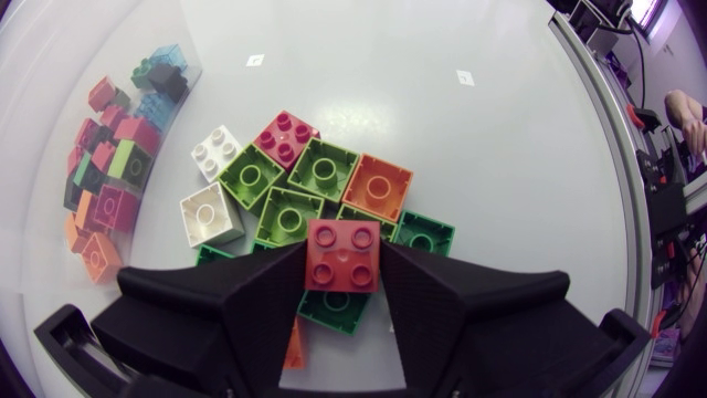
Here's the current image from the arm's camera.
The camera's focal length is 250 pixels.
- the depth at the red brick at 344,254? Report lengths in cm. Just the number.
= 10.5
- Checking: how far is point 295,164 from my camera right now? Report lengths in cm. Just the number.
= 14.8
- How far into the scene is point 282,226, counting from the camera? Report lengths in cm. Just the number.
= 13.0
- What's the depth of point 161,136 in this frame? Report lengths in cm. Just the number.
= 17.1
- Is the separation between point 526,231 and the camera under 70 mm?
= Nope.
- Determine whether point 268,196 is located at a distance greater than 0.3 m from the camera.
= Nope.
